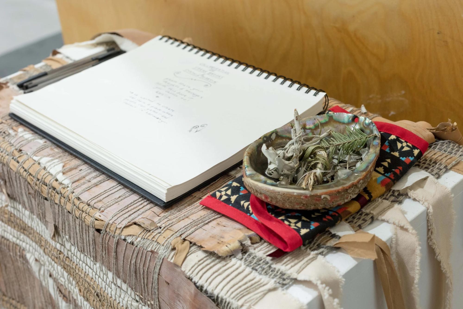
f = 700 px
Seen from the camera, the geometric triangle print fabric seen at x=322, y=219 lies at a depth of 66.8 cm.
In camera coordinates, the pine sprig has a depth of 68.5 cm.
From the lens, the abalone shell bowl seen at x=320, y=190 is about 64.5 cm away.
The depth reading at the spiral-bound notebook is 83.7 cm.
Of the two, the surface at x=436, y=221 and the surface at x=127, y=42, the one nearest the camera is the surface at x=436, y=221.
